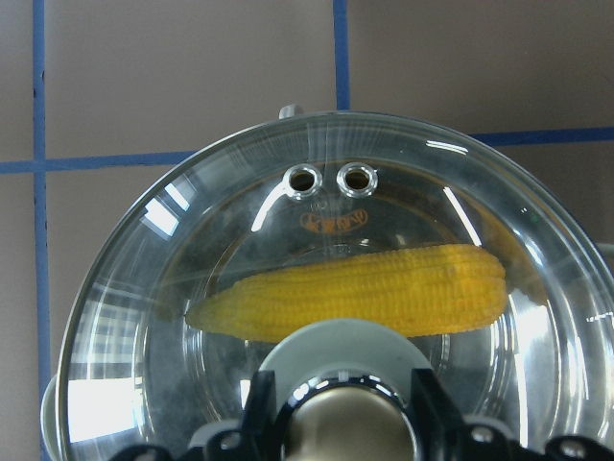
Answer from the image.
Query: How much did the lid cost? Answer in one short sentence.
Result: I can't tell the lid's price from this photo.
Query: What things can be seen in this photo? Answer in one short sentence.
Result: A see-through lid on a pot, an ear of corn beneath it, a tiled surface and parts of a gripper are in view.
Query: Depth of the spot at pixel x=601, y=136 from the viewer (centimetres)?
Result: Approx. 32.5 cm
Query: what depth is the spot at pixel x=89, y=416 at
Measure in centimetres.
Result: Approx. 19.6 cm
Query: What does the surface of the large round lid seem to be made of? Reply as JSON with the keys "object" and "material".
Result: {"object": "lid", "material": "glass"}
